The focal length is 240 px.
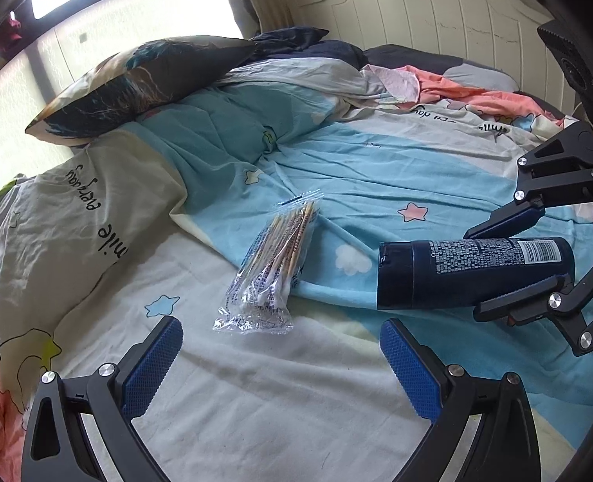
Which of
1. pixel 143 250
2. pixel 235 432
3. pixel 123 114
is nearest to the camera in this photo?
pixel 235 432

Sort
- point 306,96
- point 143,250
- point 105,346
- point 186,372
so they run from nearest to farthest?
point 186,372
point 105,346
point 143,250
point 306,96

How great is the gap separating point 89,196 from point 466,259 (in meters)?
0.365

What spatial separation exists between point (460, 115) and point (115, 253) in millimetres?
575

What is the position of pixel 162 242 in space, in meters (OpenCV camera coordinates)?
(-0.152, 0.001, 0.245)

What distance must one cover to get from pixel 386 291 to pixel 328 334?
48mm

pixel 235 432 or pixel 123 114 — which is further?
pixel 123 114

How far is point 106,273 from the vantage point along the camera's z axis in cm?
21.2

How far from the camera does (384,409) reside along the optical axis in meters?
0.103

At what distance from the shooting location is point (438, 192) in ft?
0.703

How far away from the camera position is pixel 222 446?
0.101 meters

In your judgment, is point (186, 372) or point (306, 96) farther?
point (306, 96)

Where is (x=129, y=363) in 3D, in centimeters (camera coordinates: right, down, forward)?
(-6.0, 4.4, 6.3)

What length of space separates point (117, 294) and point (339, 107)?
0.437 meters

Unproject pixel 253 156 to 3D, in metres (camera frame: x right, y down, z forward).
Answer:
(-0.059, -0.119, 0.321)

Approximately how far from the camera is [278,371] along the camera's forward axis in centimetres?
12.9

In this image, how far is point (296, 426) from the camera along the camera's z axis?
0.107 meters

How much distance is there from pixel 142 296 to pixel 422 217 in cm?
27.5

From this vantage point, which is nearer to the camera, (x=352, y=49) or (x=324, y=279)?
(x=324, y=279)

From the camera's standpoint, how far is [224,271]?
0.198m

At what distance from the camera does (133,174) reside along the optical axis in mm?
241

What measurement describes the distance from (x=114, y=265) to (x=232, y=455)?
0.776 feet

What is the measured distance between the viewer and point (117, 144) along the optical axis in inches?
9.76
